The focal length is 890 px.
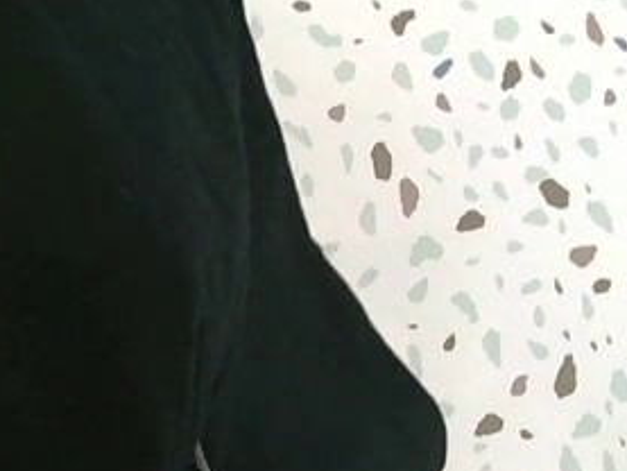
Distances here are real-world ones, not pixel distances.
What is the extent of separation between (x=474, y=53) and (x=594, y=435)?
219 millimetres

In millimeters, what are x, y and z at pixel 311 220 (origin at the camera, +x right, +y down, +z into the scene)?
(-2, -7, 443)

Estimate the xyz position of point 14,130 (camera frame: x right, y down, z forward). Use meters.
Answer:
(-0.043, -0.015, 0.123)

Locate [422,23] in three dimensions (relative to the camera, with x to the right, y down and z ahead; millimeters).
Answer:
(56, -114, 501)

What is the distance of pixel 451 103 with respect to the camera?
50.0cm

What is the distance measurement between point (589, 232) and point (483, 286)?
0.083m

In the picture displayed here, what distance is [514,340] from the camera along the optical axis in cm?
48.9

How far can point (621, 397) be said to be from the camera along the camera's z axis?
0.516 m

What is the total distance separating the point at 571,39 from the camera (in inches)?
21.73

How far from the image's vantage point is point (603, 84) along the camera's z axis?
55.7 cm

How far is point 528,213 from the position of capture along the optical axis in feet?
1.674

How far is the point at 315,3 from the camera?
0.470 metres

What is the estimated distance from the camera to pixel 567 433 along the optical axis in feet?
1.619

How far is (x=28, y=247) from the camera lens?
0.379 ft

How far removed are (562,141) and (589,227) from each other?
0.051 meters
